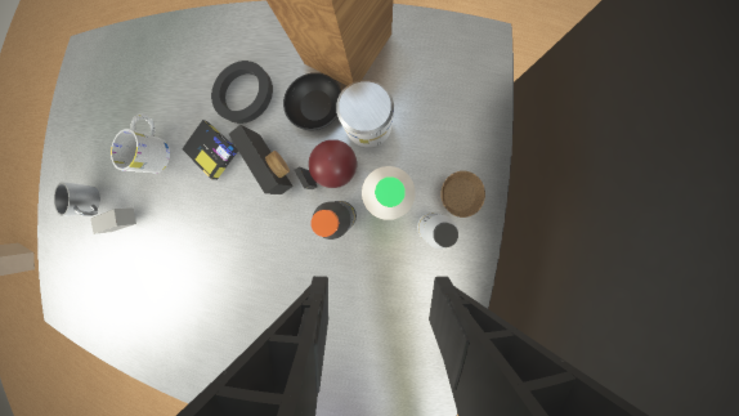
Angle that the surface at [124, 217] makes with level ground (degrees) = 90
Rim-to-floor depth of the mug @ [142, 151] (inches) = 3.4
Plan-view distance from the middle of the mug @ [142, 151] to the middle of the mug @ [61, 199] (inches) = 9.0
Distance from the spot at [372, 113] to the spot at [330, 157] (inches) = 3.4
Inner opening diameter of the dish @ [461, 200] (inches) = 2.7
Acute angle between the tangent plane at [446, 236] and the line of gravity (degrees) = 90
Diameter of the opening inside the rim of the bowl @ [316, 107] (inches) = 3.6
